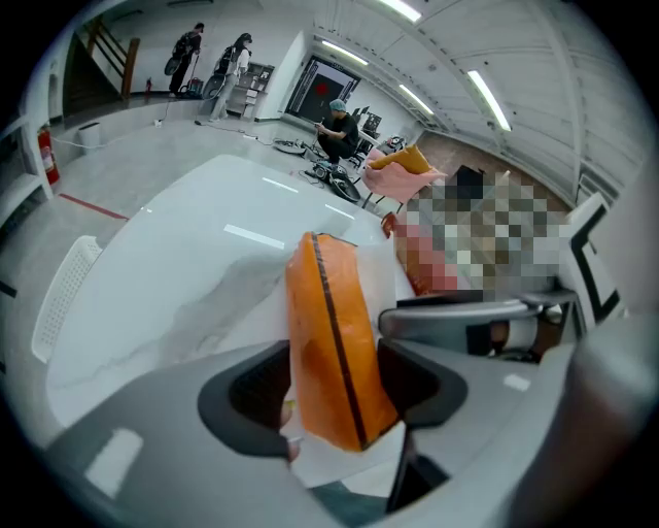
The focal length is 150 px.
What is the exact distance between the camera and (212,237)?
6.05 inches

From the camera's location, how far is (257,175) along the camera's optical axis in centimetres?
28.2

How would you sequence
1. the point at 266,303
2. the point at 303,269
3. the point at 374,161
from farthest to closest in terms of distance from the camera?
1. the point at 374,161
2. the point at 266,303
3. the point at 303,269

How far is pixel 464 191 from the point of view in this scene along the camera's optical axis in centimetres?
262.0

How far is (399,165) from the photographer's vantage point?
1.220 m

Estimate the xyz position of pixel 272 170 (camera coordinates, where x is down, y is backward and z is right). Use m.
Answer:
(-0.229, -0.326, -0.149)

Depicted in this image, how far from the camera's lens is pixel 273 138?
200.7 cm

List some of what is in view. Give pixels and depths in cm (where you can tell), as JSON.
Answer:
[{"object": "box", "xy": [331, 331], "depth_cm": 8.3}, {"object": "white plastic basket", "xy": [58, 293]}]

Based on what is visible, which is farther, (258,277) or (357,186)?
(357,186)

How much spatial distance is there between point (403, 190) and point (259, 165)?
155.6 centimetres

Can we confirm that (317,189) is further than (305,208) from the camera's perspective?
Yes

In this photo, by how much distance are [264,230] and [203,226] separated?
0.079 metres

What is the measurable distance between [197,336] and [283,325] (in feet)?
0.254

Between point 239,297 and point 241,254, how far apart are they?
54 mm

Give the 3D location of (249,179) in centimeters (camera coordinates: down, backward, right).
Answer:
(-16.8, -25.9, -16.5)

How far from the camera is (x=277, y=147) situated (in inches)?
67.66

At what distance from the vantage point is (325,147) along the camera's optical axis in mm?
2061

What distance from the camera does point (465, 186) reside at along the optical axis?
2.602m
